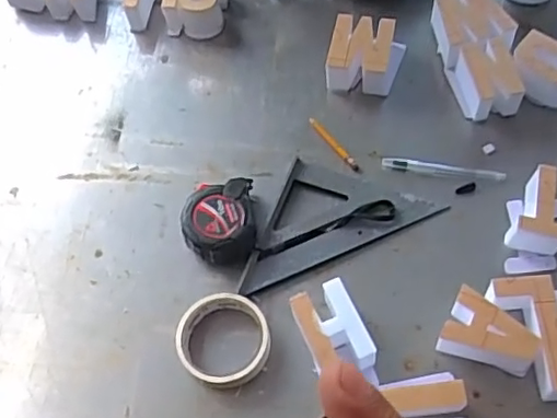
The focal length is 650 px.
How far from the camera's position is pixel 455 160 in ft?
2.477

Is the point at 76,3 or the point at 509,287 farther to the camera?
the point at 76,3

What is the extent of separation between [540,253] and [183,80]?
0.482 m

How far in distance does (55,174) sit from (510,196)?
533 millimetres

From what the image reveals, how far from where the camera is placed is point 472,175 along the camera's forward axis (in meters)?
0.739

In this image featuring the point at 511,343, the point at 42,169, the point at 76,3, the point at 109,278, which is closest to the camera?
the point at 511,343

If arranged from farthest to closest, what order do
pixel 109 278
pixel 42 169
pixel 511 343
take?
pixel 42 169, pixel 109 278, pixel 511 343

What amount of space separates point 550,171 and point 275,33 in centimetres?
40.0

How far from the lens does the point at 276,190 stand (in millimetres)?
737

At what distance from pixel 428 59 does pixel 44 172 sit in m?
0.499

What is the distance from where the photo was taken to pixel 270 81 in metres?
0.830

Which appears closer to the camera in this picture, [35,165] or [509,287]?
[509,287]

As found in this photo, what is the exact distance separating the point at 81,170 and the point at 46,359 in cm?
23.0

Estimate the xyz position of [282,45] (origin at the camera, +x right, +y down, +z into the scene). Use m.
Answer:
(0.006, -0.215, 0.859)

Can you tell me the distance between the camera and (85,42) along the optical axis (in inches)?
36.47

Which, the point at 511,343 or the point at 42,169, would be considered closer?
the point at 511,343

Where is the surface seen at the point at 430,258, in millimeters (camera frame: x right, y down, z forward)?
(165, 54, 699)

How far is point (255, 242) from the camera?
701mm

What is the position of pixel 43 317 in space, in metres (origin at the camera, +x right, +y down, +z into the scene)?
(-0.250, 0.116, 0.700)

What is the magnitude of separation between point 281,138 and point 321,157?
0.056 meters

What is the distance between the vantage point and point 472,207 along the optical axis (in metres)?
0.721

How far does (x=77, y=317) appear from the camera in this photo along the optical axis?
2.284 feet

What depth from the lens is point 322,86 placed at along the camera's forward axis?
2.686 feet
